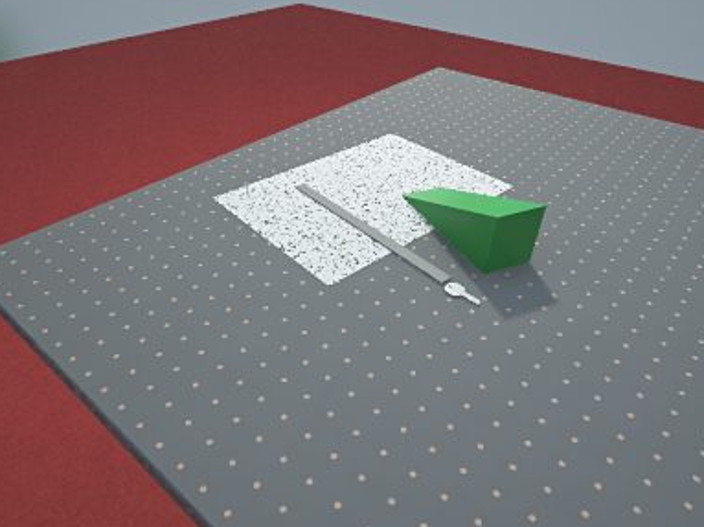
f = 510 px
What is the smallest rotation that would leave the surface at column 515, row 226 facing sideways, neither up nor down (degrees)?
~0°
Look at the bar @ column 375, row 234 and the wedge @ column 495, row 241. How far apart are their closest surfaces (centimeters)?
~4.1 centimetres
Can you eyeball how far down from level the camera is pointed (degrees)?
~37°
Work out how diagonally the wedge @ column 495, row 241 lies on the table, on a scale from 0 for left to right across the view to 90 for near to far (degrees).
~66°
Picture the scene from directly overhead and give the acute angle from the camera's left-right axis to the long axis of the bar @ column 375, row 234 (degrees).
~49°
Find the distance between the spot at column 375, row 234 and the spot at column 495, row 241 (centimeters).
~15.6 centimetres
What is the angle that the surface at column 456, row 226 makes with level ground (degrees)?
~90°
